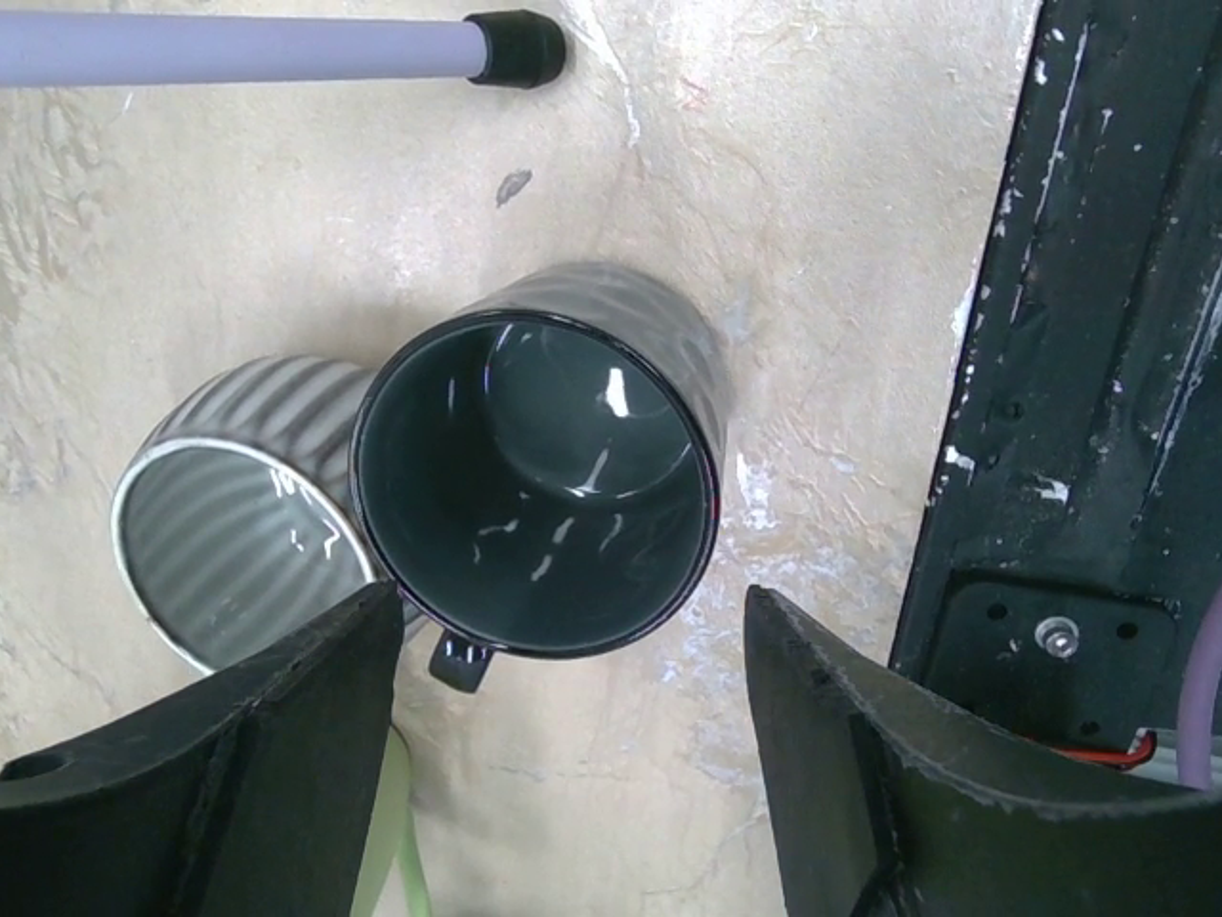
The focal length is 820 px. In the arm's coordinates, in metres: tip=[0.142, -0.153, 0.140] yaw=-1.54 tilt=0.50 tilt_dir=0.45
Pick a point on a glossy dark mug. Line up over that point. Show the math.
Glossy dark mug: at (539, 478)
Where the gripper would land: (675, 390)
Error right in the image ≈ -0.044 m
Error up in the image ≈ -0.032 m
Image right, in the arm's axes = (cos(yaw), sin(yaw)) = (cos(-1.54), sin(-1.54)) = (0.031, -1.000)
Image up, in the arm's axes = (-sin(yaw), cos(yaw)) = (1.000, 0.031)
Move = error right × image right + error up × image up = -0.044 × (0.031, -1.000) + (-0.032) × (1.000, 0.031) = (-0.033, 0.043) m
Target = tip + move = (0.142, -0.153) + (-0.033, 0.043) = (0.109, -0.110) m
Length of the move = √((-0.033)² + 0.043²) = 0.054 m
Already lined up (within 0.02 m)? 0.054 ≥ 0.02, so no
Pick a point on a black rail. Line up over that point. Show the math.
Black rail: at (1169, 287)
Where the gripper would land: (675, 390)
Error right in the image ≈ 0.136 m
Error up in the image ≈ 0.040 m
Image right, in the arm's axes = (cos(yaw), sin(yaw)) = (cos(-1.54), sin(-1.54)) = (0.031, -1.000)
Image up, in the arm's axes = (-sin(yaw), cos(yaw)) = (1.000, 0.031)
Move = error right × image right + error up × image up = 0.136 × (0.031, -1.000) + 0.040 × (1.000, 0.031) = (0.044, -0.135) m
Target = tip + move = (0.142, -0.153) + (0.044, -0.135) = (0.186, -0.288) m
Length of the move = √(0.044² + (-0.135)²) = 0.142 m
Already lined up (within 0.02 m)? 0.142 ≥ 0.02, so no
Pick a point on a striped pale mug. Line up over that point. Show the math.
Striped pale mug: at (224, 516)
Where the gripper would land: (675, 390)
Error right in the image ≈ -0.146 m
Error up in the image ≈ -0.044 m
Image right, in the arm's axes = (cos(yaw), sin(yaw)) = (cos(-1.54), sin(-1.54)) = (0.031, -1.000)
Image up, in the arm's axes = (-sin(yaw), cos(yaw)) = (1.000, 0.031)
Move = error right × image right + error up × image up = -0.146 × (0.031, -1.000) + (-0.044) × (1.000, 0.031) = (-0.049, 0.145) m
Target = tip + move = (0.142, -0.153) + (-0.049, 0.145) = (0.093, -0.008) m
Length of the move = √((-0.049)² + 0.145²) = 0.153 m
Already lined up (within 0.02 m)? 0.153 ≥ 0.02, so no
